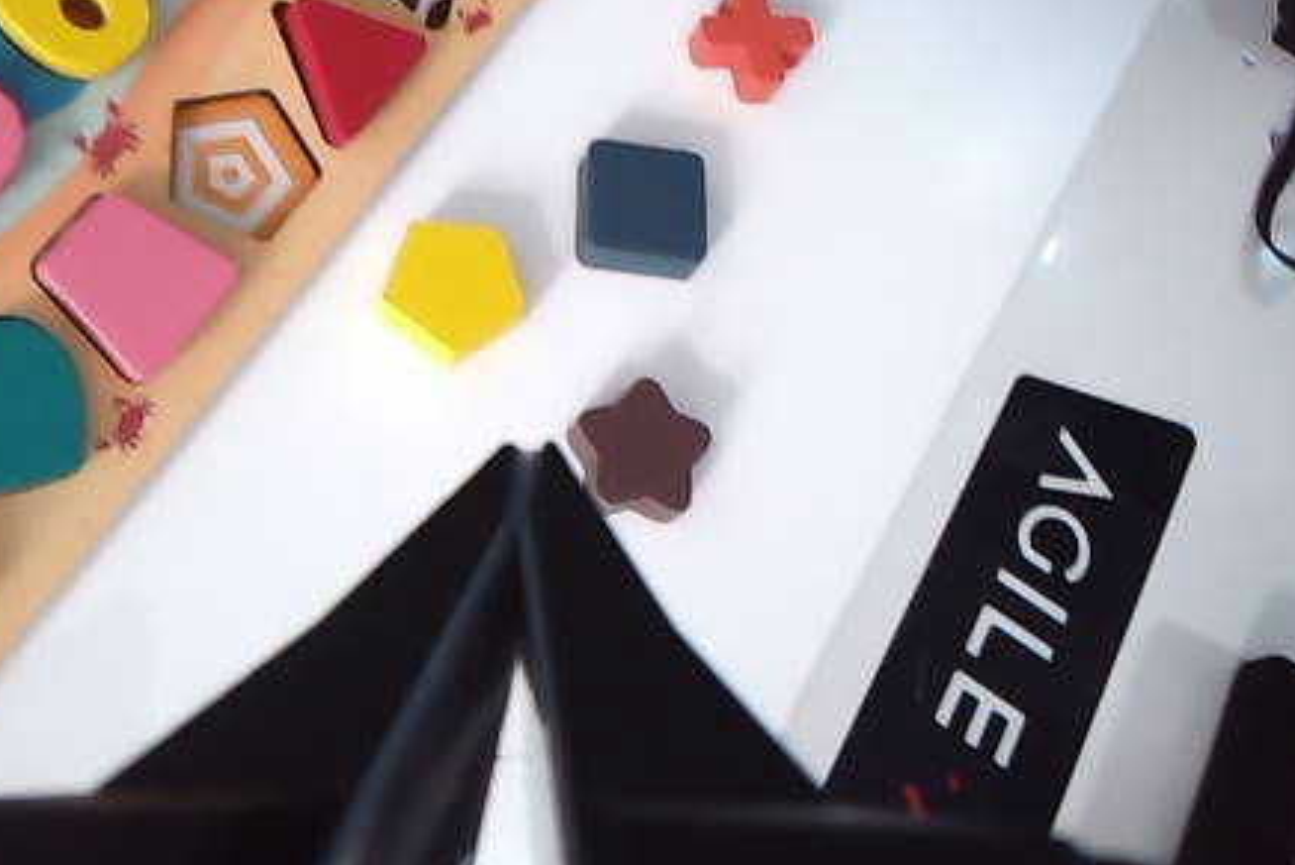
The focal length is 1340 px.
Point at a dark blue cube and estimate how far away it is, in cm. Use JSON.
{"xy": [643, 191], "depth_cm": 41.5}
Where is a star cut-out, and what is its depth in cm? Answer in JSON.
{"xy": [637, 444], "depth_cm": 38.5}
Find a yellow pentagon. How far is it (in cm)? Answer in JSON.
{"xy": [449, 295], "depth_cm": 38.6}
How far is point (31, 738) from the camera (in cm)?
31.7
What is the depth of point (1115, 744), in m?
0.459
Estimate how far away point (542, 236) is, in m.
0.413
